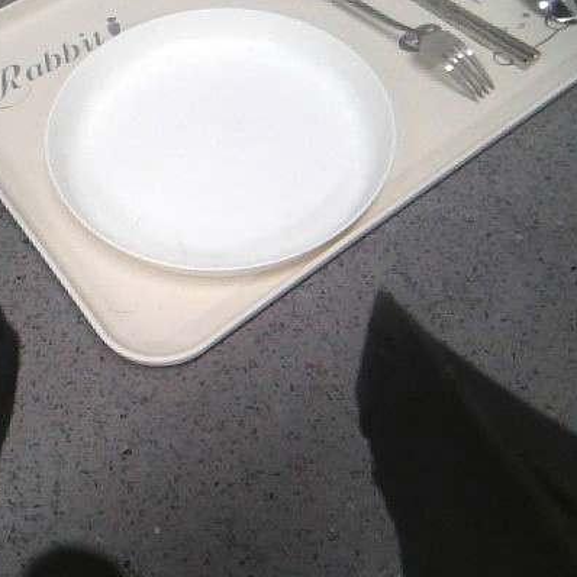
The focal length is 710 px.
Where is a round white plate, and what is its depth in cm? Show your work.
Pixel: (221, 138)
Edges: (47, 141), (393, 141)
Apparent size = 393 - 47 = 346 px
Physical size ≈ 18.1 cm
Depth = focal length × physical size / apparent size = 710 × 18.1 / 346 = 37.1 cm
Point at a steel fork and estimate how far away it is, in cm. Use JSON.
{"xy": [439, 48], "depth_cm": 42.3}
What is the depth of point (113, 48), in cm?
41.7
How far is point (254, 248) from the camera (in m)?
0.35
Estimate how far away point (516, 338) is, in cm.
31.7
